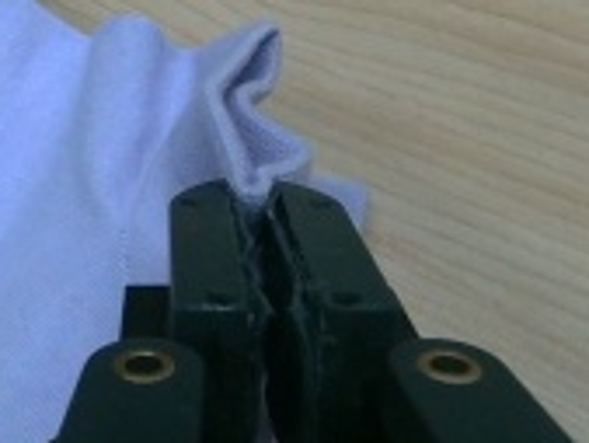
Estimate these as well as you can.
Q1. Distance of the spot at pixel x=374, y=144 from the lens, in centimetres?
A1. Roughly 18.2 cm.

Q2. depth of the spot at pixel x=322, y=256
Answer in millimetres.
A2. Roughly 86 mm.

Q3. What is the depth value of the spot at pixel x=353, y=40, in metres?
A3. Roughly 0.196 m.

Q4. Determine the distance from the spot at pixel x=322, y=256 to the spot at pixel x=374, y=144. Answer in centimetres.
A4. Roughly 9.9 cm.

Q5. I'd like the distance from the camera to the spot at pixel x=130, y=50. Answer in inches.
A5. Roughly 5.3 in.

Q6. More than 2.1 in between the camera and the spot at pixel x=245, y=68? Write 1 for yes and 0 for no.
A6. 1

